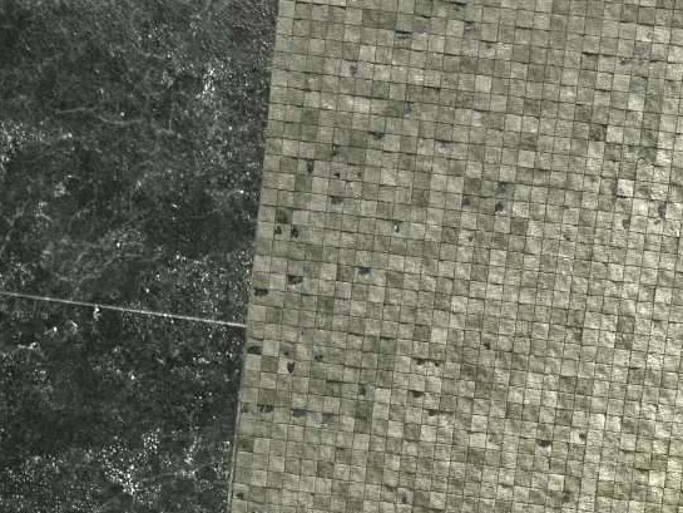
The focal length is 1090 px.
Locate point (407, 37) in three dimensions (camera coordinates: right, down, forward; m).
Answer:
(0.08, -0.26, 1.34)

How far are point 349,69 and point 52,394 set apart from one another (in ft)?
1.80

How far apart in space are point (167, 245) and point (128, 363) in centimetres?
16

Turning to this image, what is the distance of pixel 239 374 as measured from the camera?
55.1 inches

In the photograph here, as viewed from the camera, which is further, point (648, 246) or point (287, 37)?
point (287, 37)

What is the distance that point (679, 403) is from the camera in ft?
4.18

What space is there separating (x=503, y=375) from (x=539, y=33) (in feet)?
1.36

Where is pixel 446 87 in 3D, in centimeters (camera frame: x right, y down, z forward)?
(13, -20, 133)

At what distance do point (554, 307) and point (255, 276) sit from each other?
0.37 m

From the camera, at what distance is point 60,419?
145cm

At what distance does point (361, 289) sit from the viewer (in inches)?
53.5

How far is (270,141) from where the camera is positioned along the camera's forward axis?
1383 millimetres

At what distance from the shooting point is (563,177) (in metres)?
1.30

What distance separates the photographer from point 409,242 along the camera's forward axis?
1.35 meters

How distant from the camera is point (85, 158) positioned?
1438 millimetres

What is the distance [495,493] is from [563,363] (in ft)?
0.60

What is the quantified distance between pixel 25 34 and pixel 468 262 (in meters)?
0.60

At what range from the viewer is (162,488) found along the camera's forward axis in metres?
1.43

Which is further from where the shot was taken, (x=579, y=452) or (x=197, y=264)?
(x=197, y=264)

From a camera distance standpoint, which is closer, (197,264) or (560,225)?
(560,225)

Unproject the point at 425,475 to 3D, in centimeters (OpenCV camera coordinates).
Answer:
(10, 27, 135)
